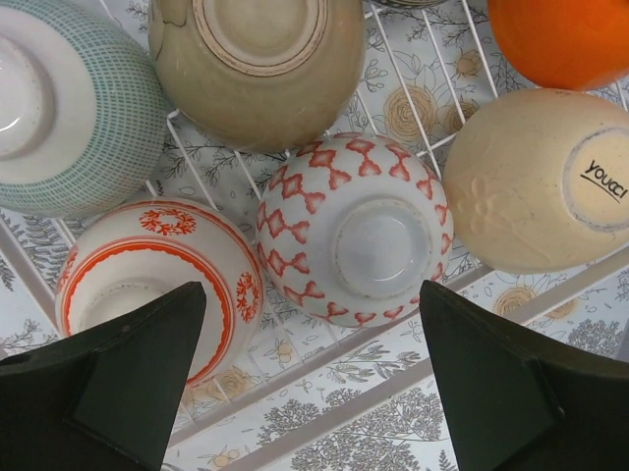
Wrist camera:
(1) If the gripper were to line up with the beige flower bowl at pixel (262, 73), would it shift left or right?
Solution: left
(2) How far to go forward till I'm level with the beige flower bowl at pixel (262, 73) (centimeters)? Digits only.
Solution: 7.5
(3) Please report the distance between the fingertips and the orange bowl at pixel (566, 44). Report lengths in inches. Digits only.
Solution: 7.3
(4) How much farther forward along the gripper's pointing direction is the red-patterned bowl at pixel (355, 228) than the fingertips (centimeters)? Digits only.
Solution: 3.5
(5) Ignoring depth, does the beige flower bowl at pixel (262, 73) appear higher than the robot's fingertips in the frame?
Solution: yes
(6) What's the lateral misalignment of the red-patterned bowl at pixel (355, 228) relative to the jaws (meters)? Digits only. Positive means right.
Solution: 0.019
